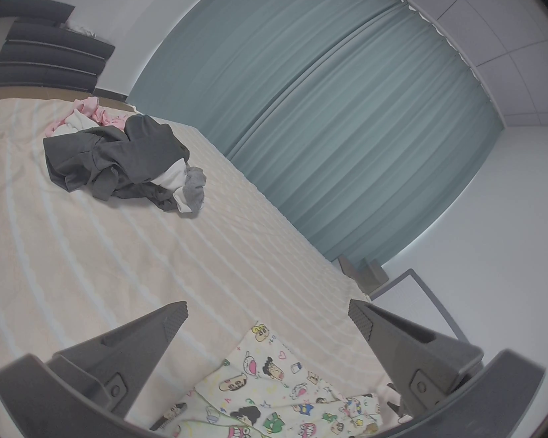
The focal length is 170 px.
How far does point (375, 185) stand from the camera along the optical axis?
1298 mm

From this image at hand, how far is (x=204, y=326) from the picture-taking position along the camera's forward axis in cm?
27.7

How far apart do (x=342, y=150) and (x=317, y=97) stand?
0.468 meters

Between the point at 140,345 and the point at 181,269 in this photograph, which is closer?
the point at 140,345

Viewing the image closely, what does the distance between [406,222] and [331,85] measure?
135.4 cm

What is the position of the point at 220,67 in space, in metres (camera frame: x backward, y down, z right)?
(-1.186, -1.366, -0.464)

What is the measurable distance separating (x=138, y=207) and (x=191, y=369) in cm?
36.0

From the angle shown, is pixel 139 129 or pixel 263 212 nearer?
pixel 139 129

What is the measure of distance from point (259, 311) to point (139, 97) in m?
2.408

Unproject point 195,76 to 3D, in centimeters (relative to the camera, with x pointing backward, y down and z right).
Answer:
(-123.6, -136.3, -73.4)

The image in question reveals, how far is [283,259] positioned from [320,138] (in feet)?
3.370

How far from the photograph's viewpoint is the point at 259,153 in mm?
1371

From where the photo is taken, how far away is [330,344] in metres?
0.510

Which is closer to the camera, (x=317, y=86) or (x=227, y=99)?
(x=317, y=86)

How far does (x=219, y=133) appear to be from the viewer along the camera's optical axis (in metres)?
1.366

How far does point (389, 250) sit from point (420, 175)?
758 millimetres

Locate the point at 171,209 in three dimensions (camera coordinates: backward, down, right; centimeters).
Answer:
(-42.5, -2.5, -28.1)

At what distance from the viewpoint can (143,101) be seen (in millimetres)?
1375

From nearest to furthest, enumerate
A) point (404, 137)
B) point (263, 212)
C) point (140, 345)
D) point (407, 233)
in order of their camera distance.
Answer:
1. point (140, 345)
2. point (263, 212)
3. point (404, 137)
4. point (407, 233)

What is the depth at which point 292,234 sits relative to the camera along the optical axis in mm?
1039

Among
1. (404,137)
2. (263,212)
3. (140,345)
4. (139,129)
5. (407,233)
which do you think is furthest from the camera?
(407,233)

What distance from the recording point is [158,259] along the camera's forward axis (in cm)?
30.0

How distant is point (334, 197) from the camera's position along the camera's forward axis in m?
1.384
